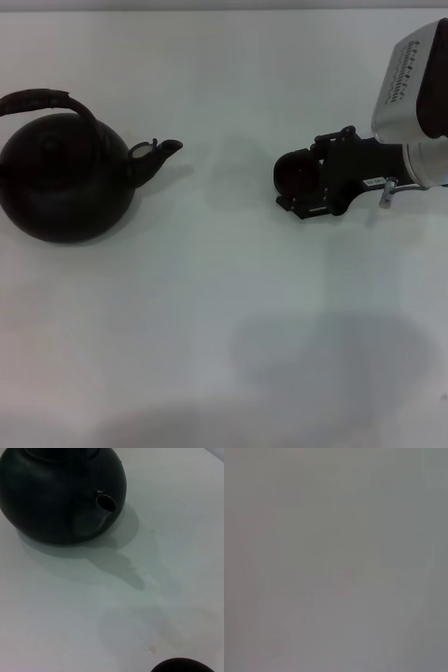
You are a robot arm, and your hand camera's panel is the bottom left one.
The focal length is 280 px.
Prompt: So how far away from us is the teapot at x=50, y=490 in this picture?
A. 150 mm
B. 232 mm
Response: B

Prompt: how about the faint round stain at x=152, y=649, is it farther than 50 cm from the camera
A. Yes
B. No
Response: B

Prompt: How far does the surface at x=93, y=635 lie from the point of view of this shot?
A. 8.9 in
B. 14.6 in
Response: A

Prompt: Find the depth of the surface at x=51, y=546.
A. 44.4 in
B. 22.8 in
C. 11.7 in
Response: C

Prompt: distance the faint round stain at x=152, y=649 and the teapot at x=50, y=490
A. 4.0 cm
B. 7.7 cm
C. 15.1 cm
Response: C

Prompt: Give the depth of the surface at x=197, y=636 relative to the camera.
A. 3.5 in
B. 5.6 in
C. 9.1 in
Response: C

